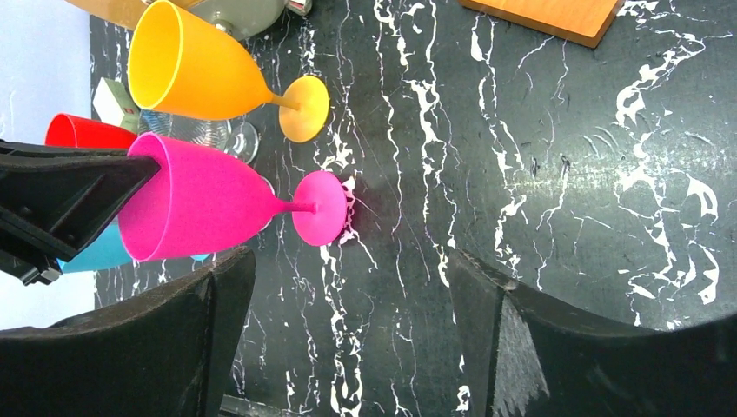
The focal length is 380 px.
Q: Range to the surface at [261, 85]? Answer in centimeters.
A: 34.4cm
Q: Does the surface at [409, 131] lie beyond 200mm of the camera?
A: Yes
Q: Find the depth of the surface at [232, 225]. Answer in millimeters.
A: 264mm
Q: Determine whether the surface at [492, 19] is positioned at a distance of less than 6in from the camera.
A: No
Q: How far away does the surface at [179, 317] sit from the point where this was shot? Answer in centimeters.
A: 8.9cm
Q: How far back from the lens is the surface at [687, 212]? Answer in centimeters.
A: 23.9cm
